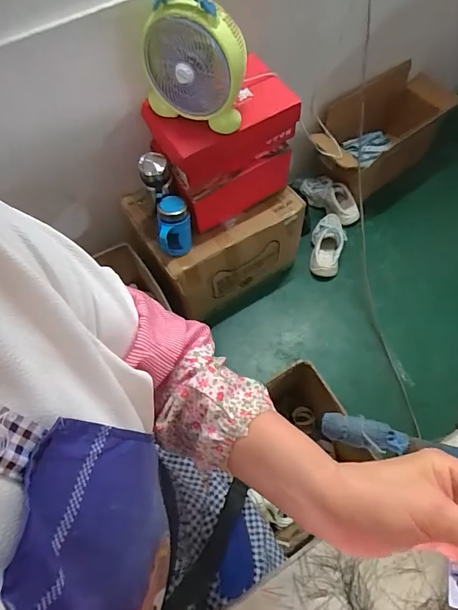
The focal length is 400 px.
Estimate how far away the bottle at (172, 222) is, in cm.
103.8
